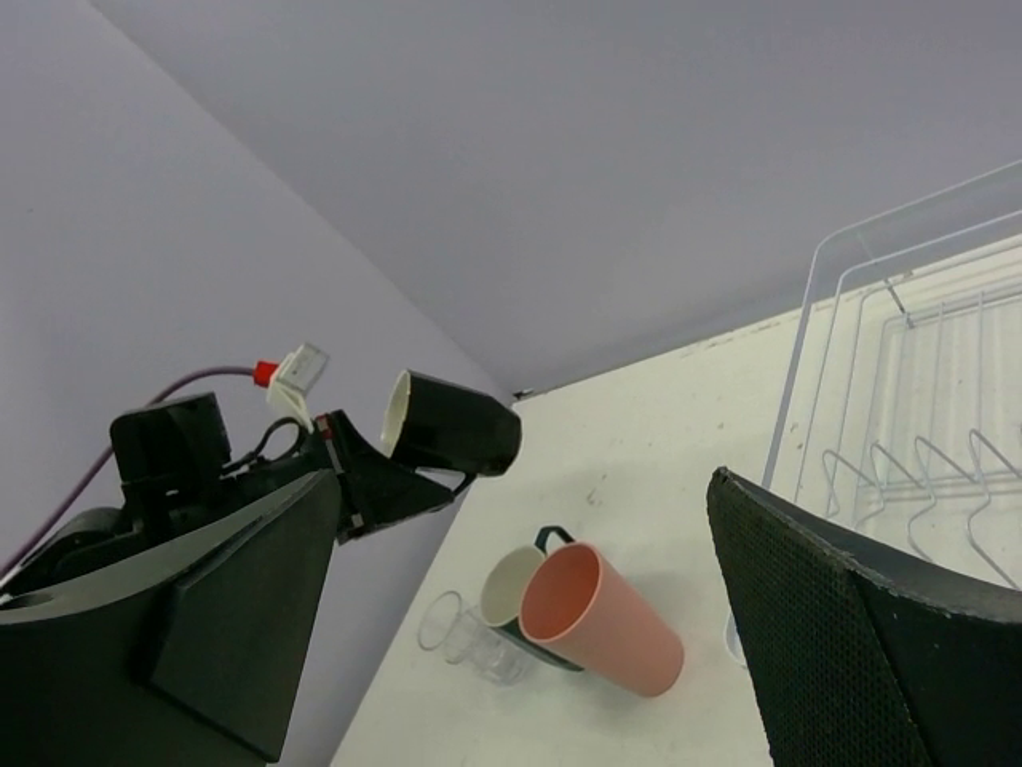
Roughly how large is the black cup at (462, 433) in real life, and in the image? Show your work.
Actual span ≈ 11.7 cm
Edge pixels: (387, 412), (517, 449)
Apparent span = √((517 − 387)² + (449 − 412)²) = 135 px
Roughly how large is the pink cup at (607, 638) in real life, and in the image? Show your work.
Actual span ≈ 14.1 cm
Edge pixels: (538, 569), (661, 692)
Apparent span = √((661 − 538)² + (692 − 569)²) = 174 px
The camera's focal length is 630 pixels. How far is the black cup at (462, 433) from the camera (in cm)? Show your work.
Distance from the camera = focal length × actual span ÷ apparent span = 630 × 11.7 ÷ 135 = 54.6 cm
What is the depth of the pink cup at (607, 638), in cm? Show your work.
Distance from the camera = focal length × actual span ÷ apparent span = 630 × 14.1 ÷ 174 = 51.1 cm
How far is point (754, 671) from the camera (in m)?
0.12
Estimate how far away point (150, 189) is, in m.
0.84
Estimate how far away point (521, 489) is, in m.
0.90
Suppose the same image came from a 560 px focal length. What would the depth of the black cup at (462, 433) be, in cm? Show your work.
Distance from the camera = focal length × actual span ÷ apparent span = 560 × 11.7 ÷ 135 = 48.5 cm
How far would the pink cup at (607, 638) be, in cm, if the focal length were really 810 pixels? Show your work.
Distance from the camera = focal length × actual span ÷ apparent span = 810 × 14.1 ÷ 174 = 65.6 cm
